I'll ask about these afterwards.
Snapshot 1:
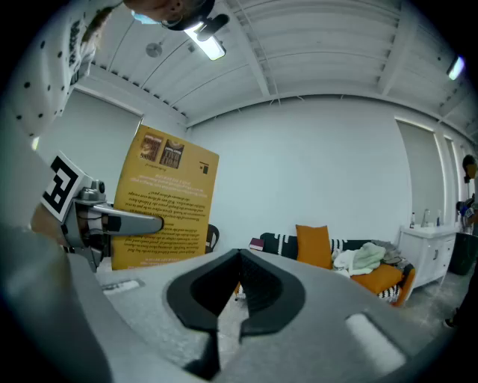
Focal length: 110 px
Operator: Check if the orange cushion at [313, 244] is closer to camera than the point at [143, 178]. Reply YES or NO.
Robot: NO
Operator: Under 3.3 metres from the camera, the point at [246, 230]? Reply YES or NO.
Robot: YES
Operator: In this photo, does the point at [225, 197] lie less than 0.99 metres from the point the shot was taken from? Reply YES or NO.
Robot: NO
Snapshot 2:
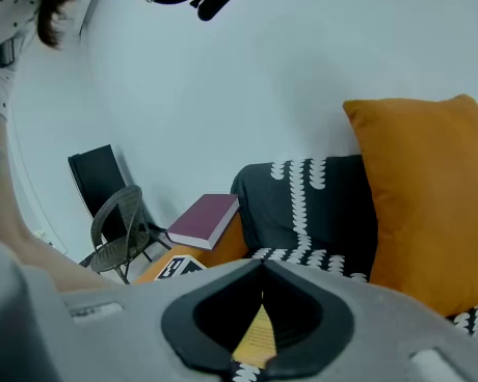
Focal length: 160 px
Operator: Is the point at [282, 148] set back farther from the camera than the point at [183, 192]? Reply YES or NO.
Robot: NO
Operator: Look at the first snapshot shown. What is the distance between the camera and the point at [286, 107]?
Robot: 1.45 metres.
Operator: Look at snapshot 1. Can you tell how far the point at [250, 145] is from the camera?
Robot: Roughly 1.66 metres from the viewpoint.
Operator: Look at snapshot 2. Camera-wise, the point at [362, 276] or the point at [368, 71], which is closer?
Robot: The point at [368, 71] is in front.
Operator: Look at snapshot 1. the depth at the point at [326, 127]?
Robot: That's 1.18 metres.
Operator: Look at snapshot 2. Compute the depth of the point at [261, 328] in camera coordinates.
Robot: It's about 0.34 metres away.
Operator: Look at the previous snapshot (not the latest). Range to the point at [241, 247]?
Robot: It's 1.56 metres away.
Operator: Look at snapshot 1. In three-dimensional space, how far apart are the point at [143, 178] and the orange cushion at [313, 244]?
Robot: I get 1.36 metres.
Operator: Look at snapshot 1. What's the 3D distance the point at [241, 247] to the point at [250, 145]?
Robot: approx 1.53 metres
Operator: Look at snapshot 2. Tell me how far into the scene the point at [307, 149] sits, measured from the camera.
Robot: It's roughly 0.46 metres from the lens.
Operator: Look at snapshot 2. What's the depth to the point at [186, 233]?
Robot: About 0.44 metres from the camera.
